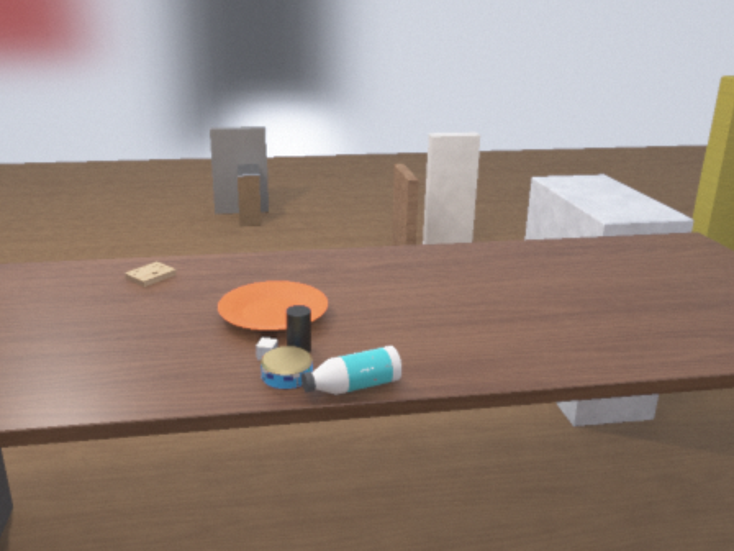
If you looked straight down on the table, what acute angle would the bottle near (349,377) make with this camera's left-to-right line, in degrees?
25
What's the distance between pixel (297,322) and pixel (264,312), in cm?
19
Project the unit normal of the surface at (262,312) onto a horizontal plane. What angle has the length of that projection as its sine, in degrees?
0
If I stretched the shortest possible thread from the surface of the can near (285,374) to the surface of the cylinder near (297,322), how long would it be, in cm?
2
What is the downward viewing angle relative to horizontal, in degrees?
24
